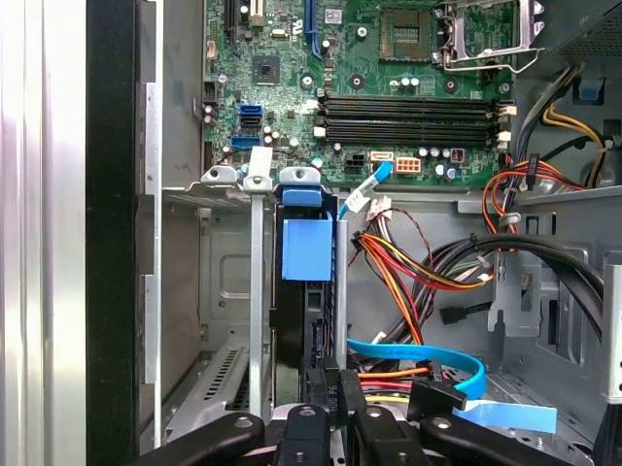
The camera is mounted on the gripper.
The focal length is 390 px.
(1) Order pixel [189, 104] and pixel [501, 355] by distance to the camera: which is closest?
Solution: pixel [189, 104]
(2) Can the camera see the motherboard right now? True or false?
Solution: True.
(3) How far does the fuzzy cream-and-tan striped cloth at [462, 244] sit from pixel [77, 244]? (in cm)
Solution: Not in frame.
